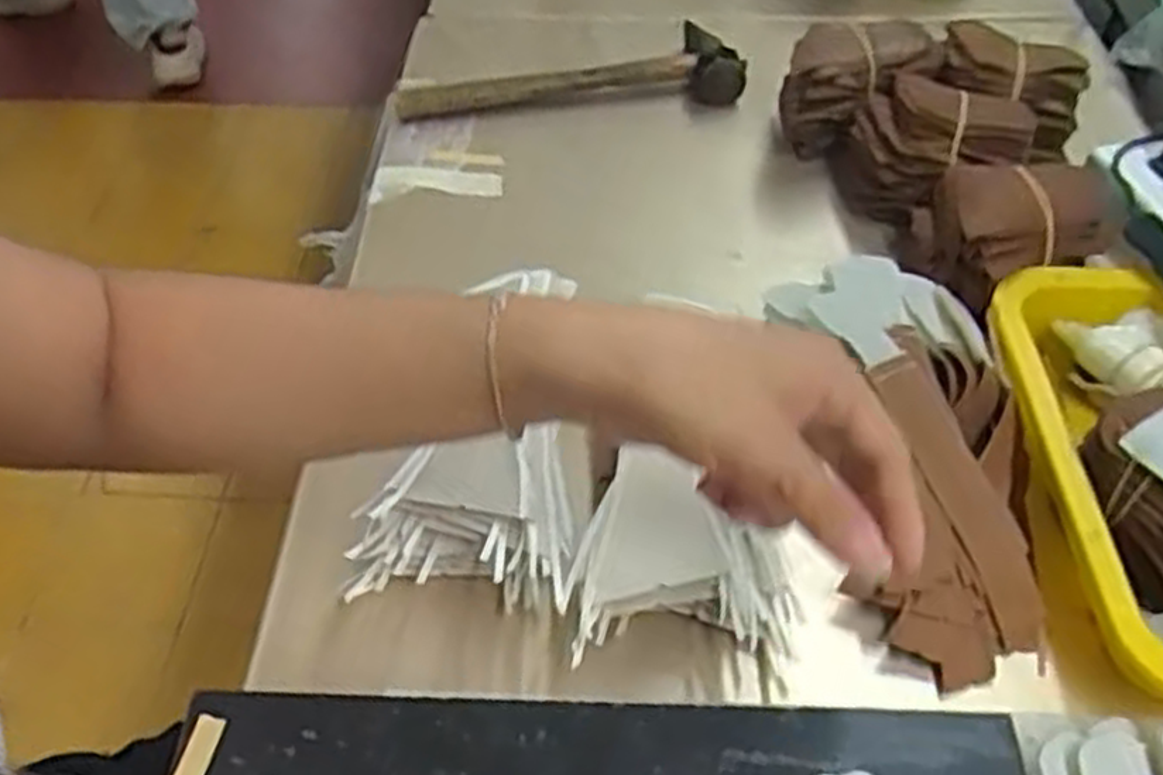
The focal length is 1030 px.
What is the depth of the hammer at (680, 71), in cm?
74.5
